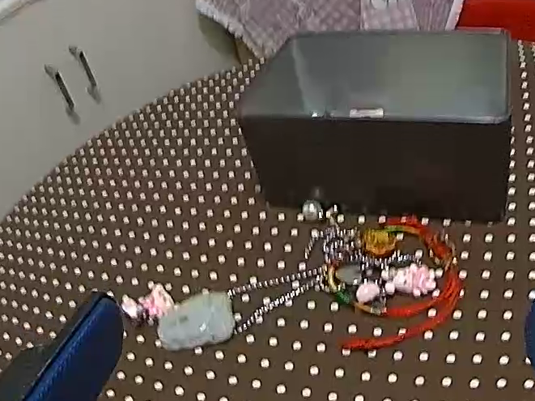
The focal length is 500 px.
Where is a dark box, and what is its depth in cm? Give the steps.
Location: (357, 121)
Edges: (240, 126), (511, 126)
Size in pixels = 511 - 240 = 271 px
True size ≈ 13.7 cm
Depth = focal length · true size / size in pixels = 500 · 13.7 / 271 = 25.3 cm
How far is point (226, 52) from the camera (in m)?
1.280
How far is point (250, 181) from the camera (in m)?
0.324
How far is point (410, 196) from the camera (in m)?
0.262
